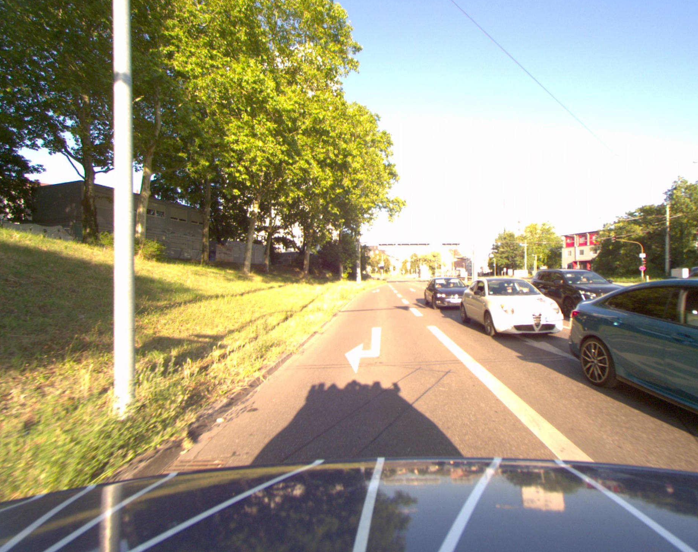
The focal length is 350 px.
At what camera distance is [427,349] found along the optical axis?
7.65 metres

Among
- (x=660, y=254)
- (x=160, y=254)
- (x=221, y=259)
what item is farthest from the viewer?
(x=660, y=254)

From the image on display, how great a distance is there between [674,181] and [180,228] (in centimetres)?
6614

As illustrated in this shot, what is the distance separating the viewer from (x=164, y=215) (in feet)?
118

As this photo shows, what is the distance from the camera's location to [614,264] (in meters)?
53.8

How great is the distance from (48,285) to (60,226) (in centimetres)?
2121

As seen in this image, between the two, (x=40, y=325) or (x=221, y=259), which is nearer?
(x=40, y=325)

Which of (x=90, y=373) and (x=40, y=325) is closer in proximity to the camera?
(x=90, y=373)

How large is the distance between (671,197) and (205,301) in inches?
2534

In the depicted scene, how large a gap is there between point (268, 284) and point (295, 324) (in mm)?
13721

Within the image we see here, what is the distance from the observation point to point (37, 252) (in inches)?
481

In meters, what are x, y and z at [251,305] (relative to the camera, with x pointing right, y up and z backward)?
(-3.87, -1.24, -14.60)

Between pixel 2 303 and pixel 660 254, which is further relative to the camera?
pixel 660 254

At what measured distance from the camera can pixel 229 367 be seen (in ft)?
20.1

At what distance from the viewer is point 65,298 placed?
8.92m

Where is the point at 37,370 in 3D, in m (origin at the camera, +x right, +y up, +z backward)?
(-4.22, -1.31, -5.16)

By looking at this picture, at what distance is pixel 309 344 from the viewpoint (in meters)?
8.88

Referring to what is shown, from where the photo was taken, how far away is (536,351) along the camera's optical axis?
22.8 ft

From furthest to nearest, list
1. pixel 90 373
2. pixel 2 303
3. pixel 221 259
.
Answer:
pixel 221 259
pixel 2 303
pixel 90 373

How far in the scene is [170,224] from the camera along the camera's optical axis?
35713 mm

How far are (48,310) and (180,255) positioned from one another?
31.1 m

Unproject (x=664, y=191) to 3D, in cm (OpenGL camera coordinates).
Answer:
(4707, 1261, -4735)

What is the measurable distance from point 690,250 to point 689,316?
65237 mm
